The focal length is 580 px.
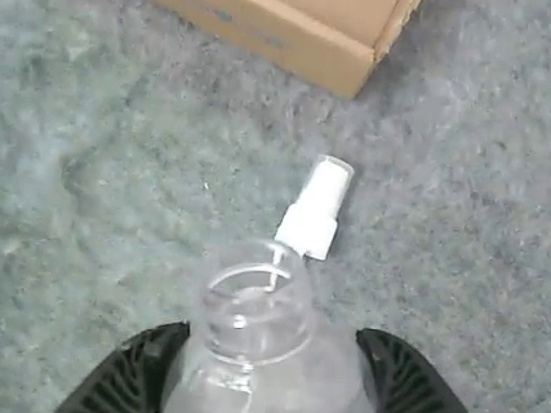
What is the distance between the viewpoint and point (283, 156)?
0.26 metres

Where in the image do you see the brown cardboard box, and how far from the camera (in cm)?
[247, 21], 23.7 cm

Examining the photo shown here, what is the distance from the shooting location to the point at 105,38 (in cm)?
27.3

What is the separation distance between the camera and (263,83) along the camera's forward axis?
0.27m

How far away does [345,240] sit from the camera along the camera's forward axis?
0.849 ft

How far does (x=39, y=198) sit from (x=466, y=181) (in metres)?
0.19

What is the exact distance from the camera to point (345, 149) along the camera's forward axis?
26.6 cm

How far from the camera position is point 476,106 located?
10.61 inches

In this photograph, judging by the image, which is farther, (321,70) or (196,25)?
(196,25)

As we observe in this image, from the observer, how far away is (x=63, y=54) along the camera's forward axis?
271 mm

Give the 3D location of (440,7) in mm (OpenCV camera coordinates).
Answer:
(77, -93, 278)

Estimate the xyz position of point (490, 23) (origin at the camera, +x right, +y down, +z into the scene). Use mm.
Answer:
(101, -85, 277)

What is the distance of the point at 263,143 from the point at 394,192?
0.06m

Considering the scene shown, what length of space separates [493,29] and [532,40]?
0.75 inches

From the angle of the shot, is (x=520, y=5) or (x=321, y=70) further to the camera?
(x=520, y=5)

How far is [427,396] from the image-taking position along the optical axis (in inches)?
4.12

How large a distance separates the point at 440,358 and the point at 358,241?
6.3cm
